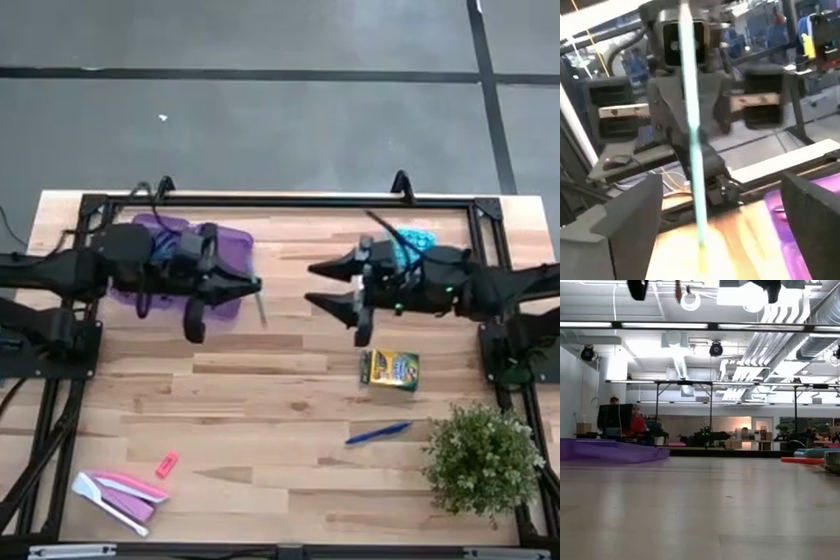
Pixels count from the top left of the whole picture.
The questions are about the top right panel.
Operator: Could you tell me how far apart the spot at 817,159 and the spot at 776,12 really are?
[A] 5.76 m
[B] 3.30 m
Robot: B
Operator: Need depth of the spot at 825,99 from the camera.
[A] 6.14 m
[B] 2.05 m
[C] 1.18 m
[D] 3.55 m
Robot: D
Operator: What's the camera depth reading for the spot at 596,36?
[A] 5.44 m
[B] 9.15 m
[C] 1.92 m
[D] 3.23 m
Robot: D
